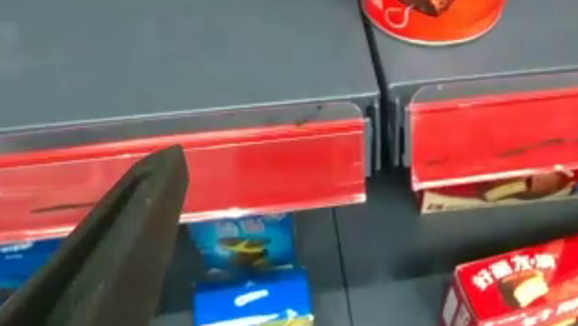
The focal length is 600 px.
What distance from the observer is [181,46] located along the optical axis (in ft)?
0.86

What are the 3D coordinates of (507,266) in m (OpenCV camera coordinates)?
(0.186, 0.088, 0.482)

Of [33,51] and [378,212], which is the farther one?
[378,212]

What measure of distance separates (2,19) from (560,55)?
9.53 inches

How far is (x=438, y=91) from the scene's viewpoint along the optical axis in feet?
0.77

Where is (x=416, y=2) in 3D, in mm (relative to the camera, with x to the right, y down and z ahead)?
(51, -63, 232)

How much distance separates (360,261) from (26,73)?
0.41 m

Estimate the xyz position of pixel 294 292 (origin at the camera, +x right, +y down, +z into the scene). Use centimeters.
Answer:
(0.6, 9.9, 45.7)

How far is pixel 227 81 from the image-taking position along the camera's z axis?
25.0 cm

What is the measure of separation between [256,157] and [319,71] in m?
0.04

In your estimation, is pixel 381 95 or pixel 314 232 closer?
pixel 381 95

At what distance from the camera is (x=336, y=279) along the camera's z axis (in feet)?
1.95

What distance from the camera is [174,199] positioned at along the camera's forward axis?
12.0 cm

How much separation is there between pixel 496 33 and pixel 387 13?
0.05 meters

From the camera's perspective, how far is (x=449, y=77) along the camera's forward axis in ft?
0.77

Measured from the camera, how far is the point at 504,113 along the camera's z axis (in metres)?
0.24

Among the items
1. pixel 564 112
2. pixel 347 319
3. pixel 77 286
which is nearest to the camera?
pixel 77 286

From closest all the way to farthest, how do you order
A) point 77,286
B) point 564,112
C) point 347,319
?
point 77,286 → point 564,112 → point 347,319

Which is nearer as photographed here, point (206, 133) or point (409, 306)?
point (206, 133)

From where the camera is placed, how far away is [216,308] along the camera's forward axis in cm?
45.6

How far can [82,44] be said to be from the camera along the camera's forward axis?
0.27 m

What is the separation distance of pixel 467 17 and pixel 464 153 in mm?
57

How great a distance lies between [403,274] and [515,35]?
0.39 metres
